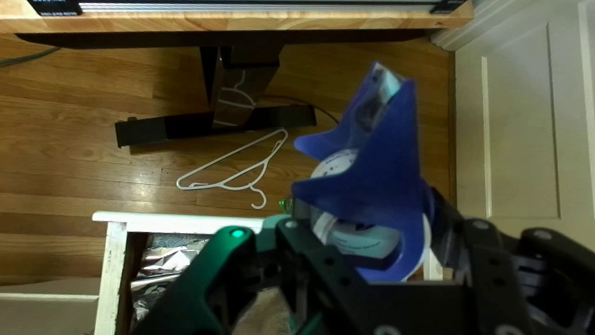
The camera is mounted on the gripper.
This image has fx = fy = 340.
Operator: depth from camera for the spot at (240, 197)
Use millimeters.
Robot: Approximately 1168 millimeters.
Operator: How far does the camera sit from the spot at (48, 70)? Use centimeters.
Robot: Approximately 109.1 centimeters.
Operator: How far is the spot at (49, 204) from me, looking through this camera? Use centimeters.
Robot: Approximately 102.6 centimeters.
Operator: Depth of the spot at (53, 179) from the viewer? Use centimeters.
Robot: Approximately 104.0 centimeters.
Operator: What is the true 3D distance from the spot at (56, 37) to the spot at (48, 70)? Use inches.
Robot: Approximately 35.1 inches.
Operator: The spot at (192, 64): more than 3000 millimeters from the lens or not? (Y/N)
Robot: N.
